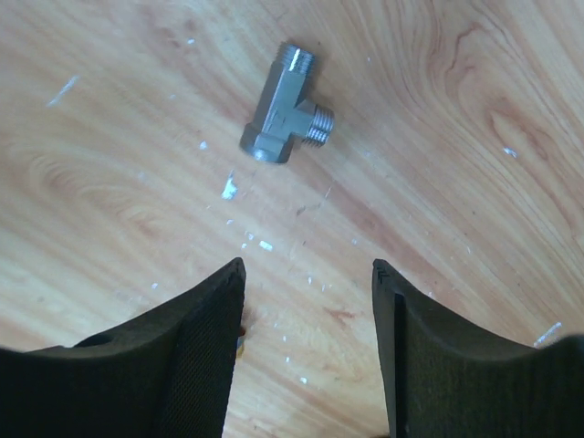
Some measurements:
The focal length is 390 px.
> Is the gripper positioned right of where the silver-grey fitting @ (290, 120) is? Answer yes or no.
yes
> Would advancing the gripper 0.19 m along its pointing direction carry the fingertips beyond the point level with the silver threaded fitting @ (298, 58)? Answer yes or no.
yes
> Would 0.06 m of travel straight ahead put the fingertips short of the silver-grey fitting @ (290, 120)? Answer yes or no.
yes
